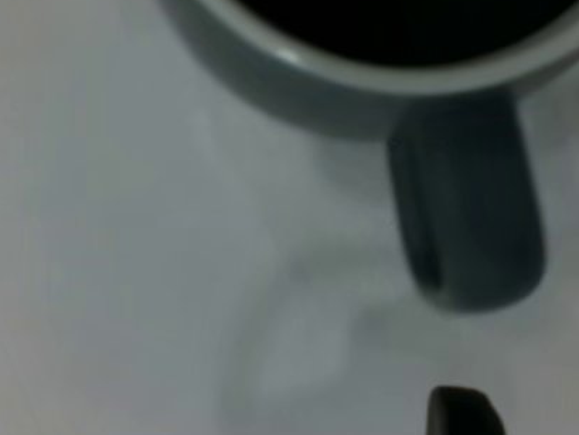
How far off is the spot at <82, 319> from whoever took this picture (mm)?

Roughly 211 mm.

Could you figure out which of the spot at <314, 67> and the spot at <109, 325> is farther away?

The spot at <109, 325>.

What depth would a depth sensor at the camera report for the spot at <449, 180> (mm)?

Roughly 150 mm.

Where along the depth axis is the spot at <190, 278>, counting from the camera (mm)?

Roughly 210 mm.

